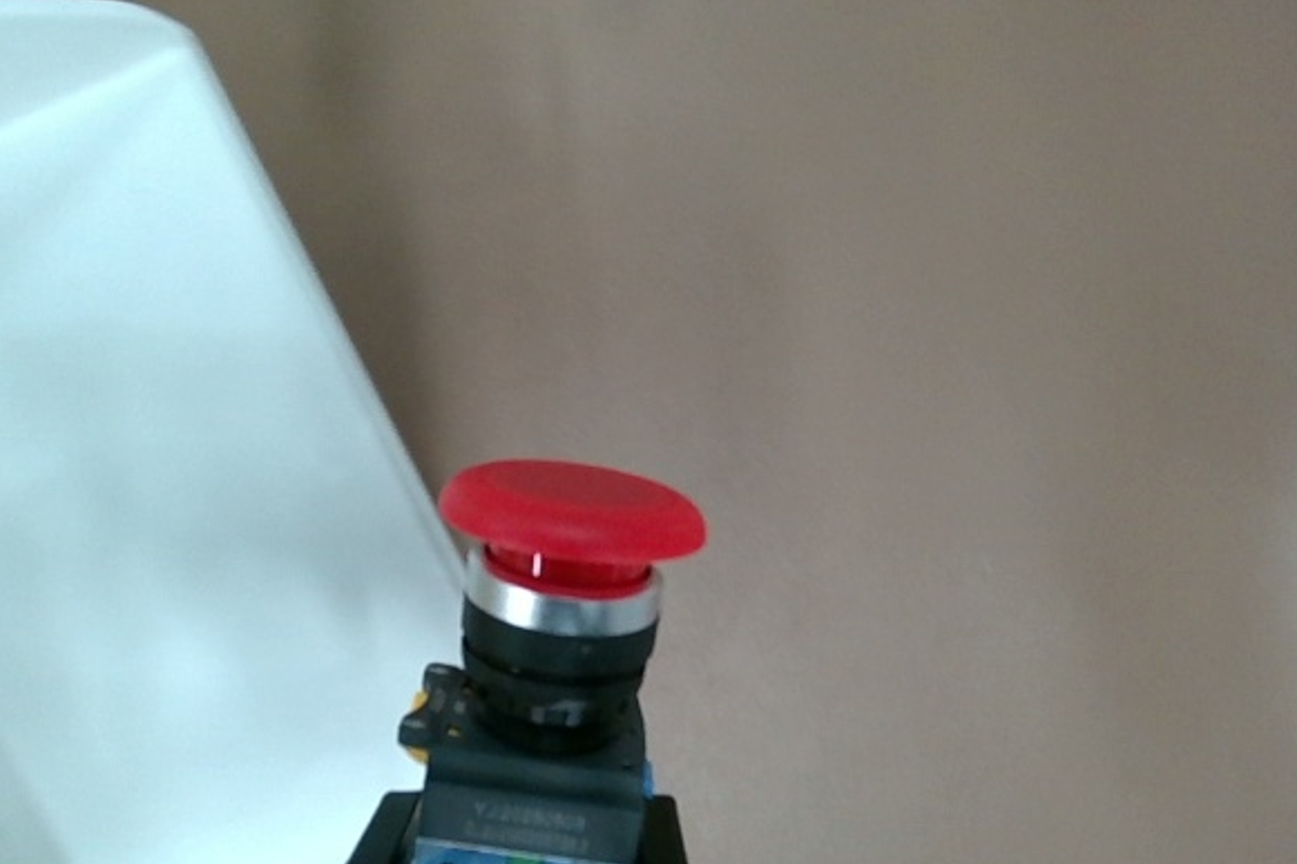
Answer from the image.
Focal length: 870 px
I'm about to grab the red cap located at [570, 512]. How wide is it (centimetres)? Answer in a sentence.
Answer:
A grasp on the red cap located at [570, 512] requires a jaw opening of about 3.9 centimetres.
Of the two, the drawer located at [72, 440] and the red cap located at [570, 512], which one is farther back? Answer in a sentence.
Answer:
Of the pair the drawer located at [72, 440] and the red cap located at [570, 512], the one farther out is the drawer.
